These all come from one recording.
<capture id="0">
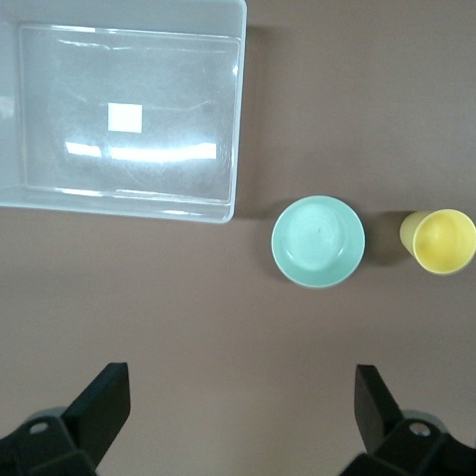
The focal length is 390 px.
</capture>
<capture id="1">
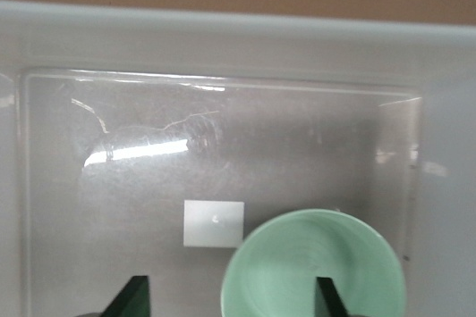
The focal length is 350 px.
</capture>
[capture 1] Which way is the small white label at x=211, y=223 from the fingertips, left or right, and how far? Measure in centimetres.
left by 2.1 cm
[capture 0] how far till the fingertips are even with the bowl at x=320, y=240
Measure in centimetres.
37.4 cm
